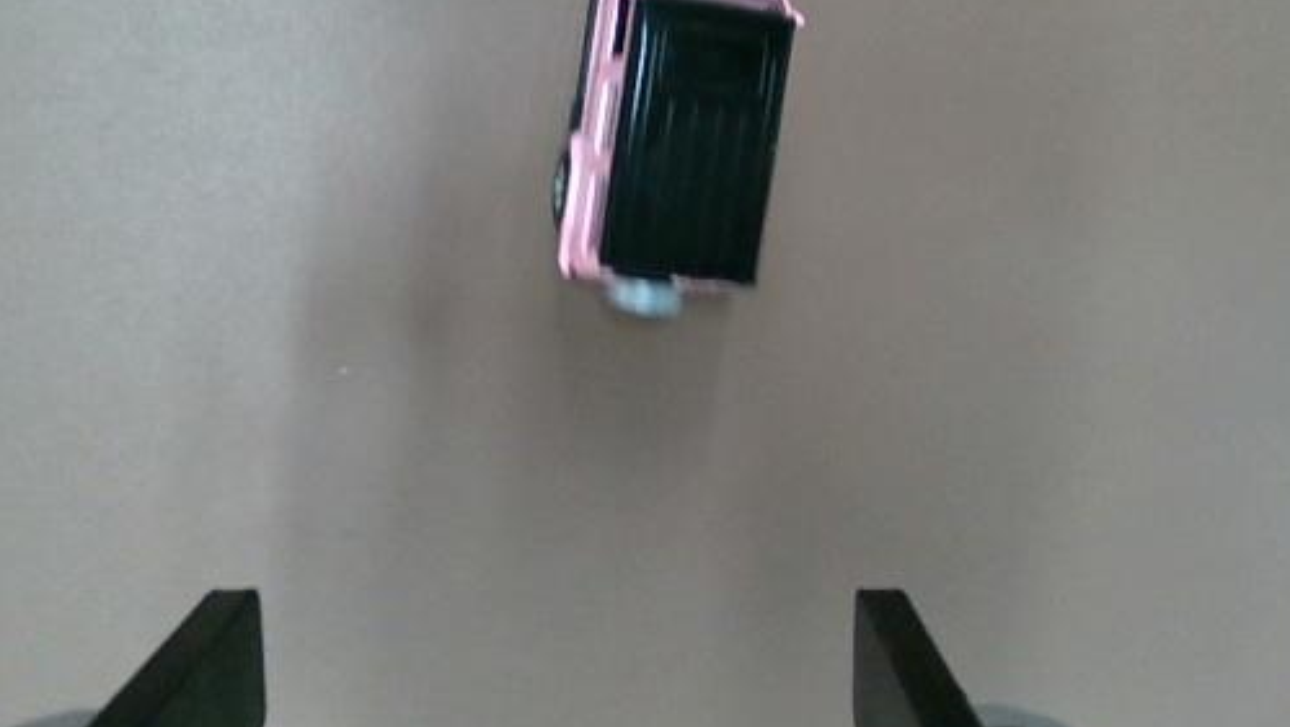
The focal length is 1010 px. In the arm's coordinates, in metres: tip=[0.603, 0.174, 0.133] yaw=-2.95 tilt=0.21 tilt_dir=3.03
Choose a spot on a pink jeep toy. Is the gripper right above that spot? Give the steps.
Pink jeep toy: at (676, 120)
Where the gripper would land: (495, 374)
Error right in the image ≈ 0.042 m
Error up in the image ≈ 0.075 m
Image right, in the arm's axes = (cos(yaw), sin(yaw)) = (cos(-2.95), sin(-2.95)) = (-0.982, -0.190)
Image up, in the arm's axes = (-sin(yaw), cos(yaw)) = (0.190, -0.982)
Move = error right × image right + error up × image up = 0.042 × (-0.982, -0.190) + 0.075 × (0.190, -0.982) = (-0.027, -0.082) m
Target = tip + move = (0.603, 0.174) + (-0.027, -0.082) = (0.576, 0.092) m
Length of the move = √((-0.027)² + (-0.082)²) = 0.086 m
Lined up (within 0.02 m)? 0.086 ≥ 0.02, so no
